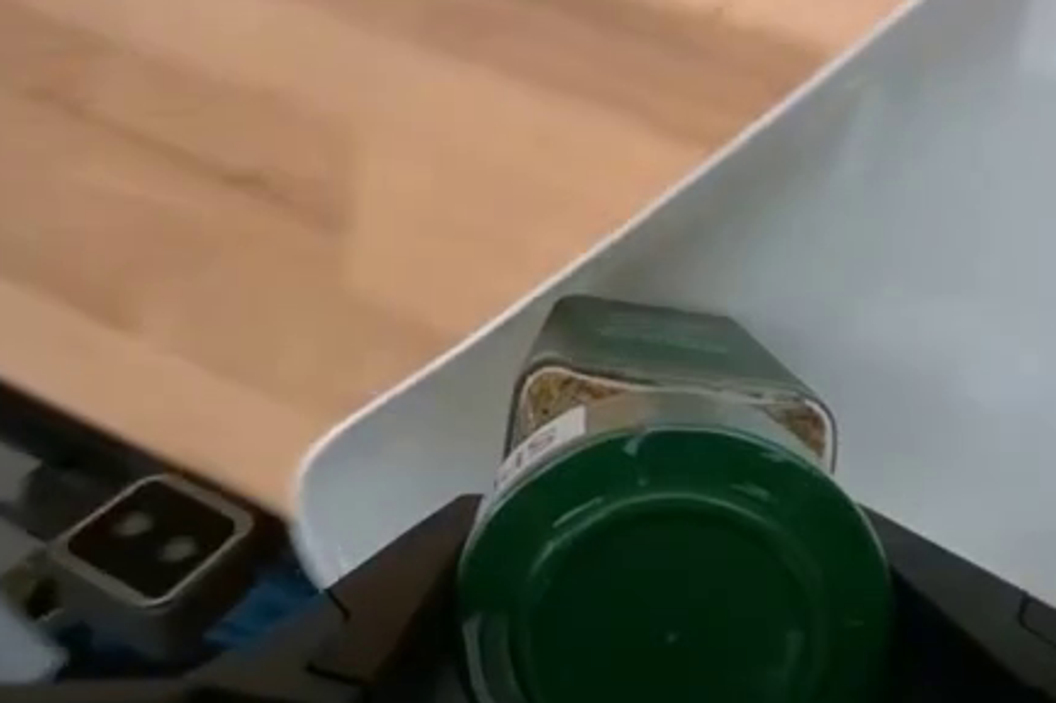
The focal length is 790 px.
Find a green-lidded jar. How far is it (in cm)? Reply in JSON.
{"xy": [677, 587], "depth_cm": 7.7}
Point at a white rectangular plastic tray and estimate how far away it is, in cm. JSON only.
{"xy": [1018, 229], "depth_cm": 15.6}
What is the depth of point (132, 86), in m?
0.218
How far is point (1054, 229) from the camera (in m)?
0.153
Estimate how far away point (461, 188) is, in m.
0.195
